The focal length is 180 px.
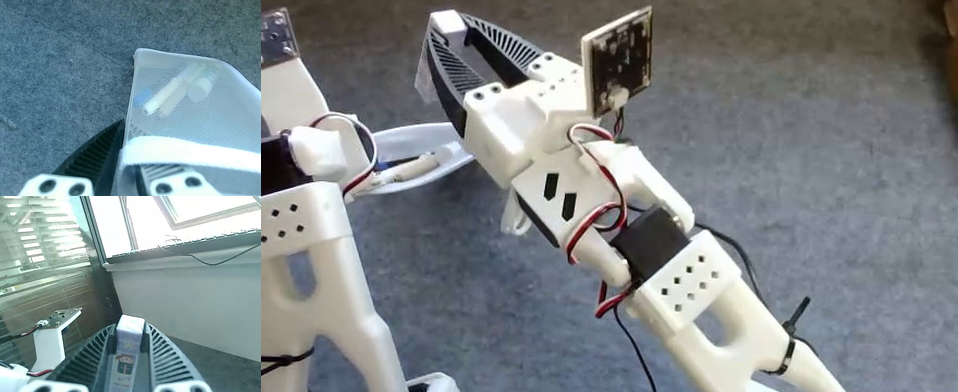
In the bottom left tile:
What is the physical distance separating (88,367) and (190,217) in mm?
733

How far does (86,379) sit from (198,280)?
0.40m

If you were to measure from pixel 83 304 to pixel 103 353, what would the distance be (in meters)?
0.58

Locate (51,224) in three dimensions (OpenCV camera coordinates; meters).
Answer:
(-0.274, -0.228, 0.600)

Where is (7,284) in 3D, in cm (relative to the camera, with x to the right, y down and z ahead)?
(-36.0, -2.9, 51.7)

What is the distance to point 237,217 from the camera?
574 millimetres

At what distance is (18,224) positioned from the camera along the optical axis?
1.782 ft

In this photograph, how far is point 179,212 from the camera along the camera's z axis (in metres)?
0.73

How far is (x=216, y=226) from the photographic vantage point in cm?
63.9

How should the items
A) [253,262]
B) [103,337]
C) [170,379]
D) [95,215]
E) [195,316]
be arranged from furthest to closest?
[95,215], [195,316], [253,262], [103,337], [170,379]

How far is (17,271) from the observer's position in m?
0.53

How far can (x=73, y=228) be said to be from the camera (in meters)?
0.64

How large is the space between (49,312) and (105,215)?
0.40m

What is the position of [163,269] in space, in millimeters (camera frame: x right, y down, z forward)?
(75, -67, 495)

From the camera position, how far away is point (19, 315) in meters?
0.53

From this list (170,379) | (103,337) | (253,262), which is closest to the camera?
(170,379)

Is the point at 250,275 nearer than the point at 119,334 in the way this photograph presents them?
No

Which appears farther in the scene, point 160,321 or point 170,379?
point 160,321

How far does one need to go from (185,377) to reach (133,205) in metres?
0.72

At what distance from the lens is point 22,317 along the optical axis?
1.760 ft

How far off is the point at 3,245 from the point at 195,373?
0.62 m

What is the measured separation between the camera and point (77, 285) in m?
0.64
